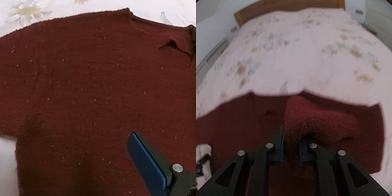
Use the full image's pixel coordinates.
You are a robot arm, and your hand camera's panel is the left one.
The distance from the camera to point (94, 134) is 19.1 cm.
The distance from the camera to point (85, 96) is 20.6 cm.
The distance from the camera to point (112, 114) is 20.5 cm.
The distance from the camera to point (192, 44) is 29.6 cm.
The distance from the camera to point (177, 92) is 24.0 cm.
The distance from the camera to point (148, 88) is 23.1 cm.
